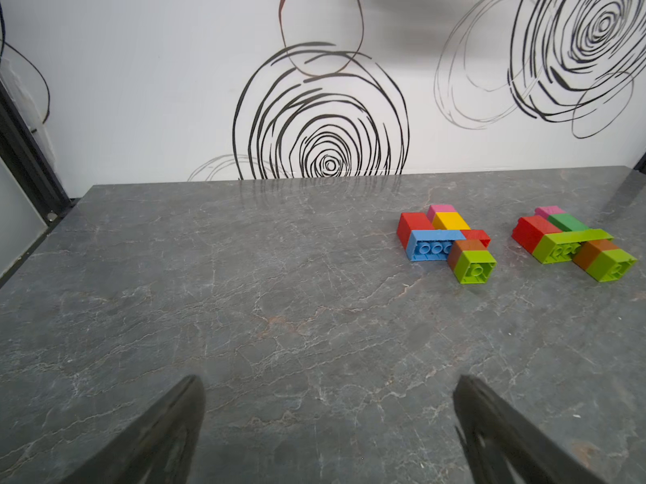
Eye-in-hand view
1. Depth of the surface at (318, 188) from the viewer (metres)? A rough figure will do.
0.46 m
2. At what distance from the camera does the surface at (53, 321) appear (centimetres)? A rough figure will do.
25 cm
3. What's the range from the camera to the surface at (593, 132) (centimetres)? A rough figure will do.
56 cm
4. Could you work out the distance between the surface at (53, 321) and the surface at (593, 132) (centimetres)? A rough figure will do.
92 cm
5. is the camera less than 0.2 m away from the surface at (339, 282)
no
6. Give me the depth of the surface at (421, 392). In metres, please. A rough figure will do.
0.22 m
